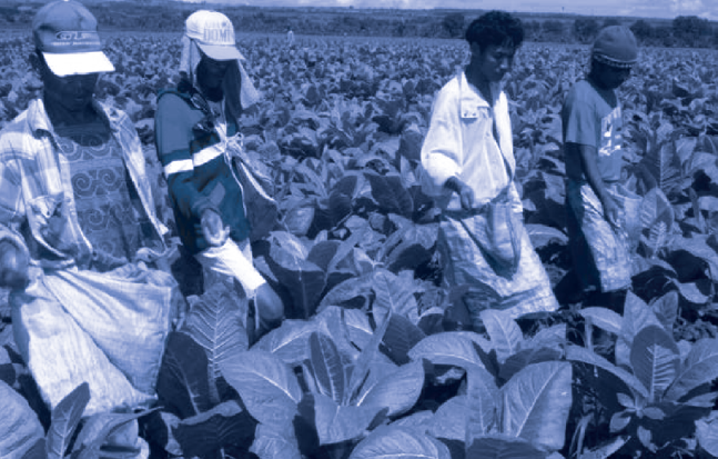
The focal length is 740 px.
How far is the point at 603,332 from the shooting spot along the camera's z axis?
339 centimetres

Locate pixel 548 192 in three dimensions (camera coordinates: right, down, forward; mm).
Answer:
(1190, -230, 4608)

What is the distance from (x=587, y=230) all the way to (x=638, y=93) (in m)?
8.18

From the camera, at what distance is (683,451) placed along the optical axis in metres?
2.47

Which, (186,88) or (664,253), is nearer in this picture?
(186,88)

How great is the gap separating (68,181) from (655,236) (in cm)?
301

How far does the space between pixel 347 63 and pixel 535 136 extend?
8.76 metres

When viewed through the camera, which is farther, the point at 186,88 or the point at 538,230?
the point at 538,230

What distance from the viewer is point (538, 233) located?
402 centimetres

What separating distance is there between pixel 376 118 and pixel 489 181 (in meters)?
5.22

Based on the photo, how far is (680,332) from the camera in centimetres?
362

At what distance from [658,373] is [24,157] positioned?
1.99 meters

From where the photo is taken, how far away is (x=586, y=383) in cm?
263

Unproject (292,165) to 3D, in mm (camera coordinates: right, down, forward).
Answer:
(-498, -482, 5505)

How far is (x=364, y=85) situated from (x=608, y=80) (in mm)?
8896

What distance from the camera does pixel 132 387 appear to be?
7.06ft

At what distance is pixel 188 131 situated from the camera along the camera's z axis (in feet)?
7.96

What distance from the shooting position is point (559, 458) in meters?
1.93

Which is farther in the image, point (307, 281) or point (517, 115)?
point (517, 115)

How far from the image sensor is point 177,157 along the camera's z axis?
242 centimetres

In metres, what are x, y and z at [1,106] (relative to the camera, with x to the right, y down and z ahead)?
(-3.78, -1.30, 7.79)

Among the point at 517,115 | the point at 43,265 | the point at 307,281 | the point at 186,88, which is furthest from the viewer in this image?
the point at 517,115

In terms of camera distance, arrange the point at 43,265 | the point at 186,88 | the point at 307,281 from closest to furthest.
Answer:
the point at 43,265 < the point at 186,88 < the point at 307,281
